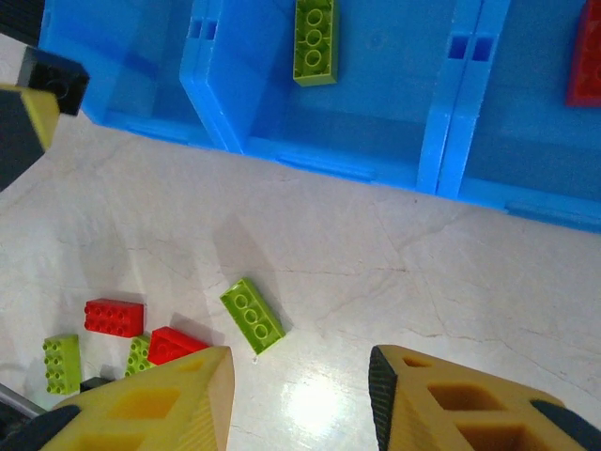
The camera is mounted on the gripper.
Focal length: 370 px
### Given that the tray @ 441,141 won't move, must the green lego @ 315,38 go left or right to reach it?
right

### The direction from the green lego @ 315,38 to the tray @ 441,141 in the image: down or up?
down

### Judging by depth from the camera, is the tray @ 441,141 farther or closer than the green lego @ 315,38?
closer

